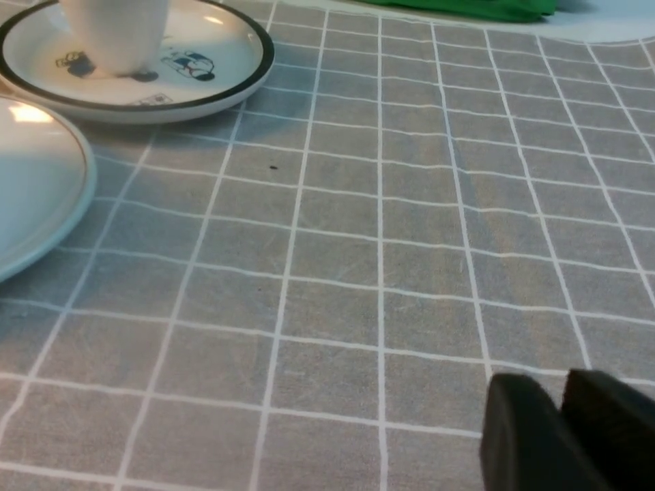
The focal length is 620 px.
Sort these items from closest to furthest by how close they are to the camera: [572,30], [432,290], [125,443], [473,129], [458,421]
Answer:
[125,443] → [458,421] → [432,290] → [473,129] → [572,30]

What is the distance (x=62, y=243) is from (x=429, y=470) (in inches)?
8.27

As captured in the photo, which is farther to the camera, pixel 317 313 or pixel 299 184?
pixel 299 184

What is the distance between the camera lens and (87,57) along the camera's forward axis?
43.6cm

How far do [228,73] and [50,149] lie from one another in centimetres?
15.3

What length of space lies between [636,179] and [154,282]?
1.055ft

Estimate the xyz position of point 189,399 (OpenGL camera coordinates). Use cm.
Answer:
(-5.8, -6.4, -25.7)

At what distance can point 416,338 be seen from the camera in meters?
0.296

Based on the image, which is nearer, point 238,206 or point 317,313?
point 317,313

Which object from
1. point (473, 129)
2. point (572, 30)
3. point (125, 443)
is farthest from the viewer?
point (572, 30)

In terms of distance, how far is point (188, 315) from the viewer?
29.1 cm

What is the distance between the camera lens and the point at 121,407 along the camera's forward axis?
0.251 meters

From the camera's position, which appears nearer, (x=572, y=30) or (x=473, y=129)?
(x=473, y=129)

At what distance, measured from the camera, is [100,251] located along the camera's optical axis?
315 mm

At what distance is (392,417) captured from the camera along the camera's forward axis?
0.262 metres

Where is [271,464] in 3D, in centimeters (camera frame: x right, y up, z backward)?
(-2.2, -8.5, -24.0)

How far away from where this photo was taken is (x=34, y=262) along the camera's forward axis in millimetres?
282

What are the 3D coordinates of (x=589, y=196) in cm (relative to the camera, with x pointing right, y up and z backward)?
(16.8, 3.1, -40.1)

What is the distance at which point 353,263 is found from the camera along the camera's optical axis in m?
0.330

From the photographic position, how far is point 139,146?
0.386 metres

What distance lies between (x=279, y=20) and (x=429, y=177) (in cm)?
24.2

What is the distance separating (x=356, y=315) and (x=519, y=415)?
214 mm

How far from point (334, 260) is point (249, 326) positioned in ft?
0.213
